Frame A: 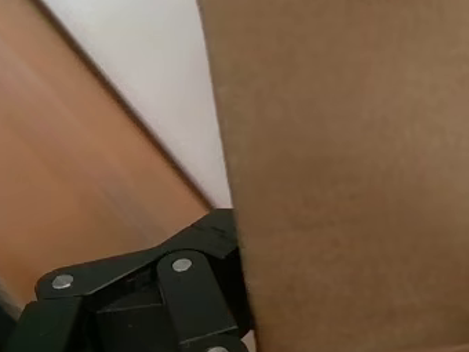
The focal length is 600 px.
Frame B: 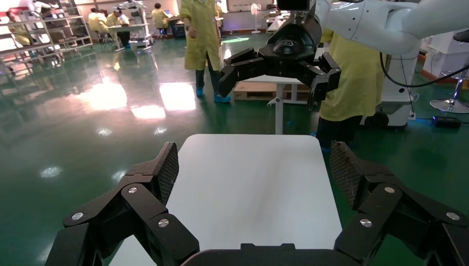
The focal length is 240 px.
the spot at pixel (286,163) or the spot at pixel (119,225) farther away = The spot at pixel (286,163)
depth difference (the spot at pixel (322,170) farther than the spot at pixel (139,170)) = 60.6 cm
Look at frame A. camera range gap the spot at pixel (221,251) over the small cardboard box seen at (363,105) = 2.1 cm
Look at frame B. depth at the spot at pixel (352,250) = 7.3 cm
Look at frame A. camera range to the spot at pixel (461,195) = 11.2 cm
